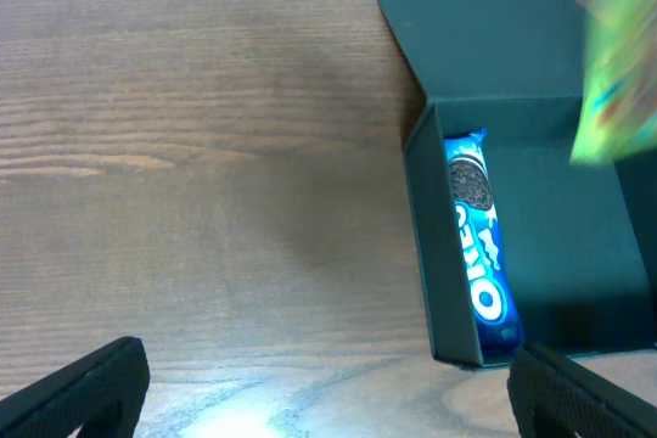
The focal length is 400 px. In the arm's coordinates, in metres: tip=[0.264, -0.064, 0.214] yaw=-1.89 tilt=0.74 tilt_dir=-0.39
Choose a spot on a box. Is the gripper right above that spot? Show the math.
Box: pixel (427, 243)
Spot straight below the gripper: (304, 341)
Offset right in the image ≈ 0.095 m
Offset up in the image ≈ 0.075 m
Image right, in the arm's axes = (cos(yaw), sin(yaw)) = (cos(-1.89), sin(-1.89)) = (-0.314, -0.949)
Image up, in the arm's axes = (-sin(yaw), cos(yaw)) = (0.949, -0.314)
Move = offset right × image right + offset up × image up = 0.095 × (-0.314, -0.949) + 0.075 × (0.949, -0.314) = (0.041, -0.114) m
Goal = tip + move = (0.264, -0.064) + (0.041, -0.114) = (0.305, -0.178) m
Distance to move = √(0.041² + (-0.114)²) = 0.121 m
Lined up (within 0.02 m)? 0.121 ≥ 0.02, so no
